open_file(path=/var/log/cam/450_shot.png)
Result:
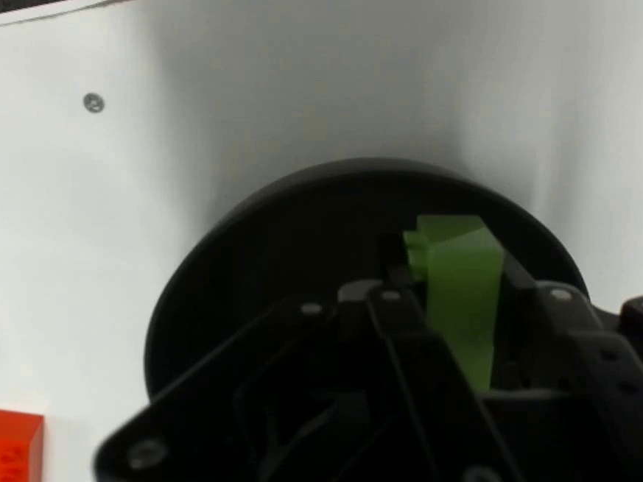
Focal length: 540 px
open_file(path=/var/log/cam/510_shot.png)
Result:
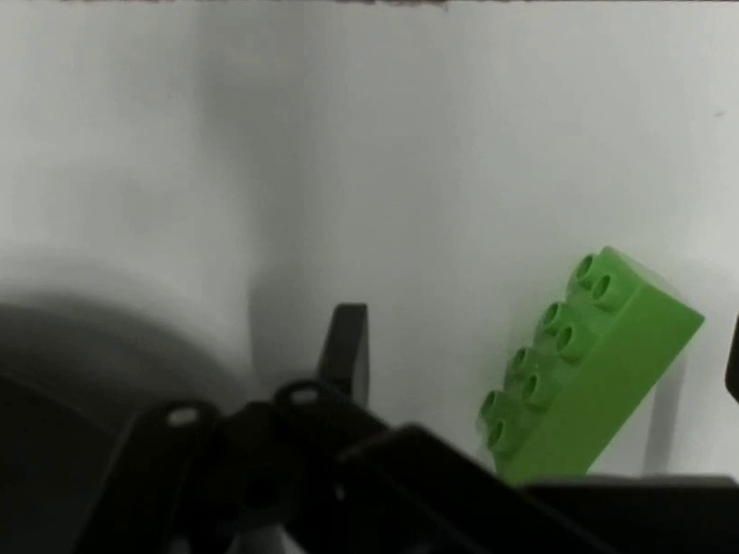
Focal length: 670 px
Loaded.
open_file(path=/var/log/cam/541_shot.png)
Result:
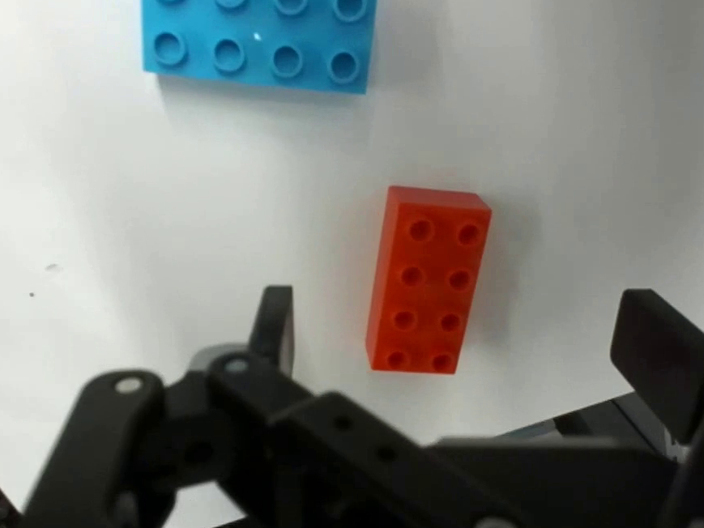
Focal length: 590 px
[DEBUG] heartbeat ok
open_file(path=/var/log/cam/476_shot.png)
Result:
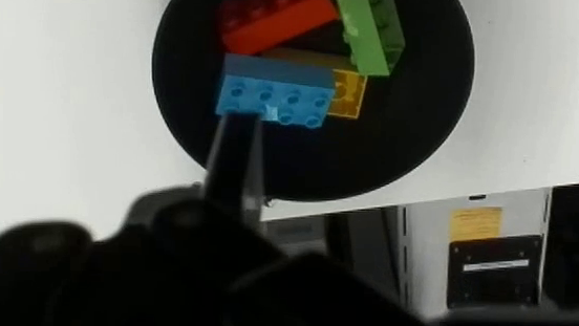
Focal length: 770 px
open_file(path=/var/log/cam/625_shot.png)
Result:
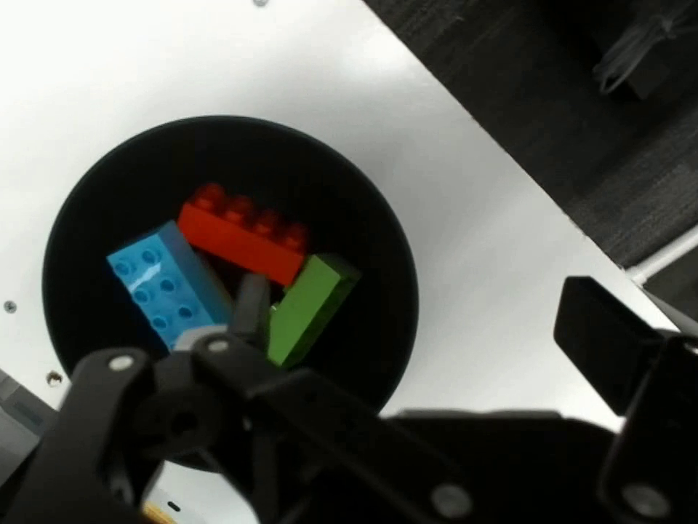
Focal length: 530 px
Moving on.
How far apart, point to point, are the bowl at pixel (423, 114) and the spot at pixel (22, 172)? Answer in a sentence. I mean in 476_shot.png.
The estimated distance from the spot at pixel (22, 172) to the bowl at pixel (423, 114) is 26.3 centimeters.
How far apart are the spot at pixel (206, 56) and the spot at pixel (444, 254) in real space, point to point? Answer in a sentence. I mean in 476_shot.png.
The distance separating the spot at pixel (206, 56) and the spot at pixel (444, 254) is roughly 76.6 centimeters.
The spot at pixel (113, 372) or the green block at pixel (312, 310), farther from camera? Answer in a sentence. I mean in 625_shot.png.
Out of the spot at pixel (113, 372) and the green block at pixel (312, 310), the one further from the camera is the green block at pixel (312, 310).
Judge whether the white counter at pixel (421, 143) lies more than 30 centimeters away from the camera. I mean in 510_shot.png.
no
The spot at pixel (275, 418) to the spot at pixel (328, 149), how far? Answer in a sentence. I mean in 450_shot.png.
The segment joining the spot at pixel (275, 418) and the spot at pixel (328, 149) has a length of 14.9 centimeters.
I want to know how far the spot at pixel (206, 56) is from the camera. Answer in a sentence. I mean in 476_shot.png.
The range from the camera to the spot at pixel (206, 56) is 43.8 centimeters.
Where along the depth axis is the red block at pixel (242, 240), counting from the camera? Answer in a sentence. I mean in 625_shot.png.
From where the picture was taken, the red block at pixel (242, 240) is about 26.5 centimeters away.
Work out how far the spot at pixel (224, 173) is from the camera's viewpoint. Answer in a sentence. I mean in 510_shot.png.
The camera's distance to the spot at pixel (224, 173) comes out to 18.8 centimeters.
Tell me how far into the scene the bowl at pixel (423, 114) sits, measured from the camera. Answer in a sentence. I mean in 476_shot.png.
The camera is separated from the bowl at pixel (423, 114) by 45.7 centimeters.
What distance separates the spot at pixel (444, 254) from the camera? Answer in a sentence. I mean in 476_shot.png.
The estimated depth of the spot at pixel (444, 254) from the camera is 112.6 centimeters.
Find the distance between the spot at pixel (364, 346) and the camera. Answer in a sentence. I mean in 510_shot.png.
The depth of the spot at pixel (364, 346) is 13.8 centimeters.
